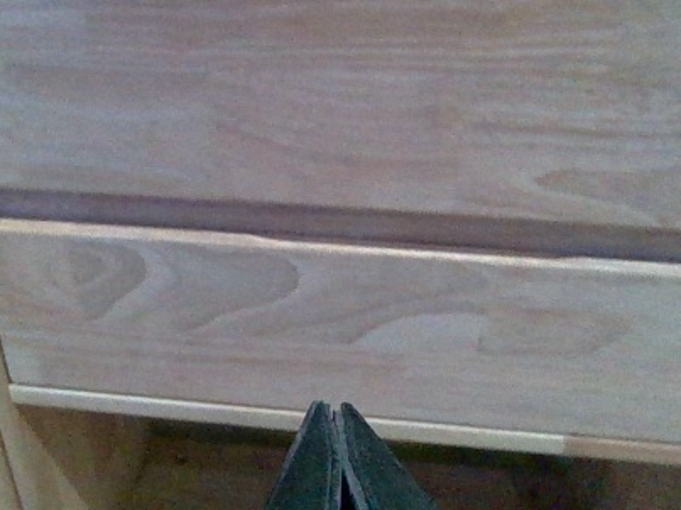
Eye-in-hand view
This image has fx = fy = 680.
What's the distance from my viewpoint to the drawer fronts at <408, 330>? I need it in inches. 17.5 inches
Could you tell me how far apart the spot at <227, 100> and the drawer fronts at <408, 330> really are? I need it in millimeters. 187 millimeters
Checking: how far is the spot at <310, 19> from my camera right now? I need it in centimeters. 34.2 centimeters
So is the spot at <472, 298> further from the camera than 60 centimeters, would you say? no
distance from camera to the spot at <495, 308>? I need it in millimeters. 433 millimeters
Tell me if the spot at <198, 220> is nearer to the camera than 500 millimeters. yes
